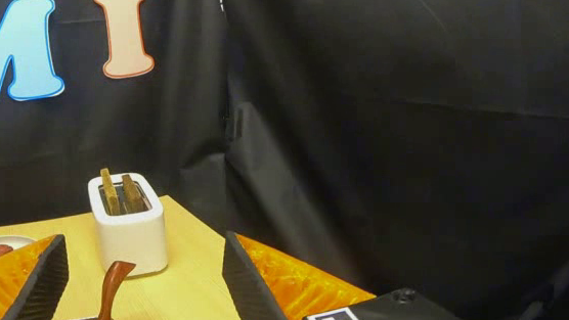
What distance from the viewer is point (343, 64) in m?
0.762

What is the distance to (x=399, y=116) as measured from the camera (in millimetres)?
718

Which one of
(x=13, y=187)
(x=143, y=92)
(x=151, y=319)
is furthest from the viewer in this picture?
(x=143, y=92)

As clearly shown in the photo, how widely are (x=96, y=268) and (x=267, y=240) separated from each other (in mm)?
552

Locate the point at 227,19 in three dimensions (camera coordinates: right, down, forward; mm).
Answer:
(-157, -502, 959)

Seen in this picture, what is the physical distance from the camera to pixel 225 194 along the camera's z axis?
1049 millimetres

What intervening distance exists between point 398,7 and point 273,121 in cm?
51.6

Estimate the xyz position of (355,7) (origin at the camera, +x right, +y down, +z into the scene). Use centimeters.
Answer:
(19.4, -37.1, 68.5)

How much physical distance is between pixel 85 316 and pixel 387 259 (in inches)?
27.83

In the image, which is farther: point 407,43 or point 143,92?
point 143,92

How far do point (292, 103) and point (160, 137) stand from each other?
0.412 m

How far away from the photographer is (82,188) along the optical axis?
79.1cm

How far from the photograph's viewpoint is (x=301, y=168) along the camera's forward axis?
0.956 m

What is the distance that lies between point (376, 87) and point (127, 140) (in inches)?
27.08

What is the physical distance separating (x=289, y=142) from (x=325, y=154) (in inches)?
5.39

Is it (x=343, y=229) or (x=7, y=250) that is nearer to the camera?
(x=7, y=250)

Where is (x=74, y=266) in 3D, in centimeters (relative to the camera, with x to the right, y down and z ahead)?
(-37.9, 26.0, 52.7)

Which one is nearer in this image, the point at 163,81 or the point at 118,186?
the point at 118,186

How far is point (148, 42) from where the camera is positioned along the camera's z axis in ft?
2.734

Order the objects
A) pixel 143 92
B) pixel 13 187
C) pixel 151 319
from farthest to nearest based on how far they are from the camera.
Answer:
pixel 143 92 → pixel 13 187 → pixel 151 319

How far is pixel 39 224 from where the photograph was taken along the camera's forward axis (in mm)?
633

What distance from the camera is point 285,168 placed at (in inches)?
39.05

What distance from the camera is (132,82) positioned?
82.9 cm
